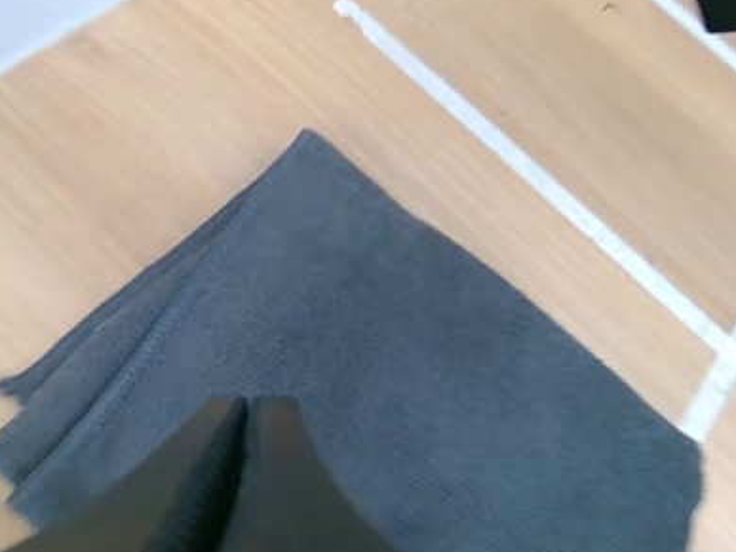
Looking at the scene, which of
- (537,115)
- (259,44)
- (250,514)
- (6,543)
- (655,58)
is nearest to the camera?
(250,514)

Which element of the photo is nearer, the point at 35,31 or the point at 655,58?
the point at 35,31

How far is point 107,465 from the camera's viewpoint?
0.236 metres

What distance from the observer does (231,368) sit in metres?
0.262

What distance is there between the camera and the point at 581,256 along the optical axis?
338mm

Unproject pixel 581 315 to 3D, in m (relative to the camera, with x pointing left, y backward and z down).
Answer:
(-0.092, -0.326, 0.017)

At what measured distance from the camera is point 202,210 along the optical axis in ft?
0.946

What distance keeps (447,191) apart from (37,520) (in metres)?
0.206

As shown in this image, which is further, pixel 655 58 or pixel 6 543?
pixel 655 58

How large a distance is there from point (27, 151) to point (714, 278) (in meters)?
0.309

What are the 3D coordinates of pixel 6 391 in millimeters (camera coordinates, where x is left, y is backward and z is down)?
(121, -242, 38)

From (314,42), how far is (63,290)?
160mm

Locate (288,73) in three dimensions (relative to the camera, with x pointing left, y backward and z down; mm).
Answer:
(36, -325, -91)

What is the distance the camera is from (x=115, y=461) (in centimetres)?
23.7

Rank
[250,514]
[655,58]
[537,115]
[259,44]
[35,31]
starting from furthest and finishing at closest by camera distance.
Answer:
[655,58]
[537,115]
[259,44]
[35,31]
[250,514]

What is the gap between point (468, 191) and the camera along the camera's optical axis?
0.332 meters

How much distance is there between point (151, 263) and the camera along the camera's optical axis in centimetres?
27.4

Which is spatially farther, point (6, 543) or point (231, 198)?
point (231, 198)

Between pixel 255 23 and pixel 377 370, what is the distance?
0.549ft

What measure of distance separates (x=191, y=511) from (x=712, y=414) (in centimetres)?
29.9

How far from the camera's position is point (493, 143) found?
0.347 meters

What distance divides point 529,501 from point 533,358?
5.5cm

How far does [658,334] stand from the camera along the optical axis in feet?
1.099
